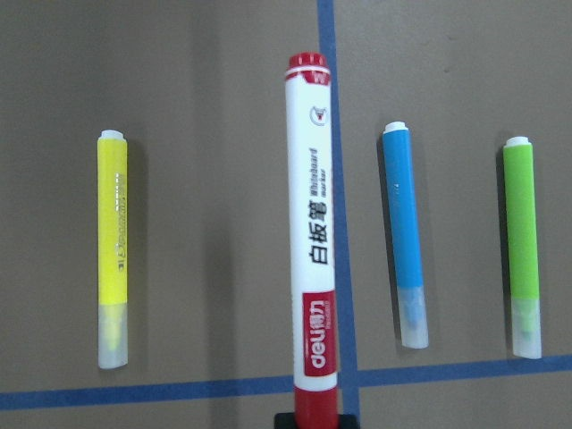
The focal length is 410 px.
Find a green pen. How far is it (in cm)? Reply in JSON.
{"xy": [517, 151], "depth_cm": 26.3}
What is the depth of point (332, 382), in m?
0.143
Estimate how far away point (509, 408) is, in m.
0.275
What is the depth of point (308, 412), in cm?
14.1
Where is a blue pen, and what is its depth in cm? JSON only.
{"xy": [396, 134], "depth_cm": 25.8}
